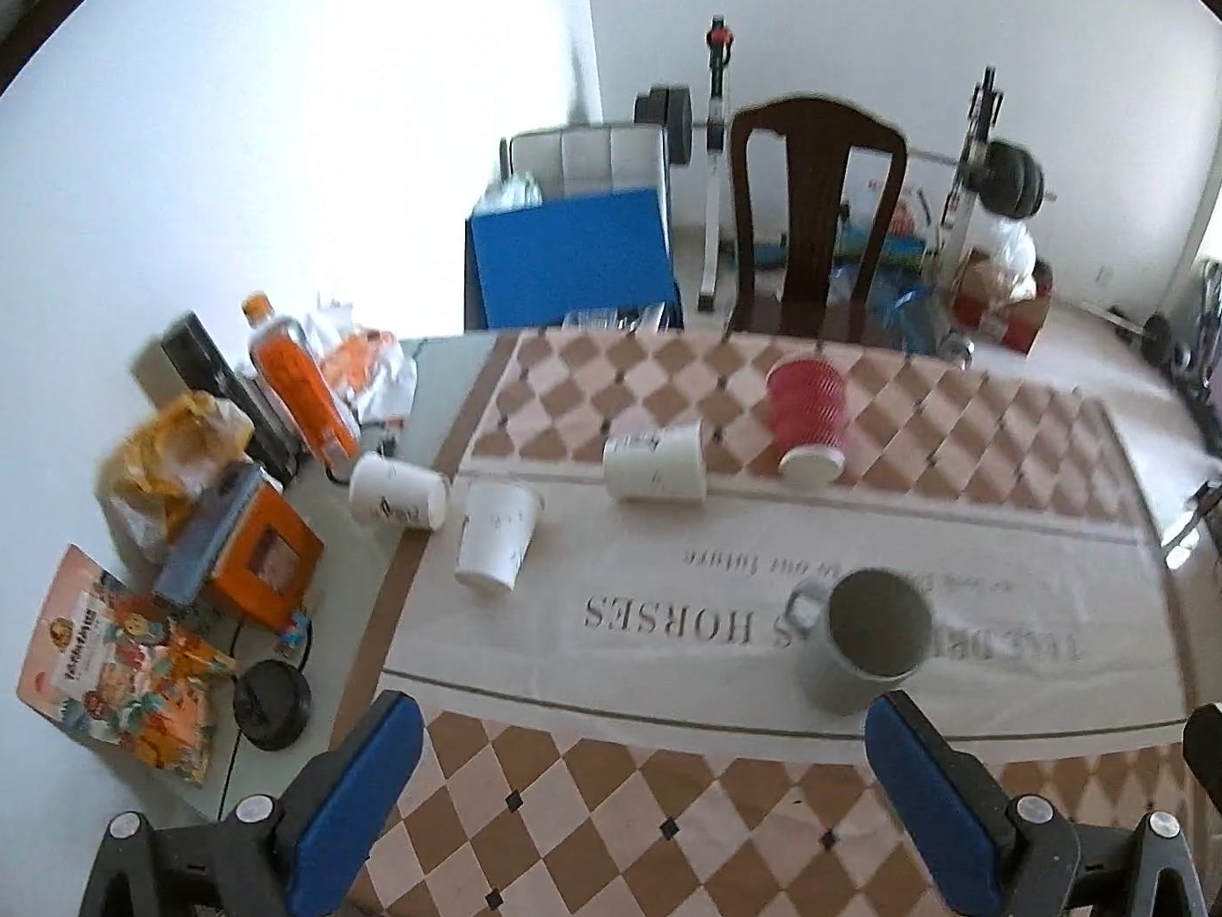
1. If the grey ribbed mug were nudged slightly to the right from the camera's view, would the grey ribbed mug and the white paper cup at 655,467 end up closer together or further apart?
Further apart
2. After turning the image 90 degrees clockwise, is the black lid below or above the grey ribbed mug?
Above
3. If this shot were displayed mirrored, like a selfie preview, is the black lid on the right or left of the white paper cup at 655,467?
Right
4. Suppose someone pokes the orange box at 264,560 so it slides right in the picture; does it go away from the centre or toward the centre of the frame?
Toward the centre
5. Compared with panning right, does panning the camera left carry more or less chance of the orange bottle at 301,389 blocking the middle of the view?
More
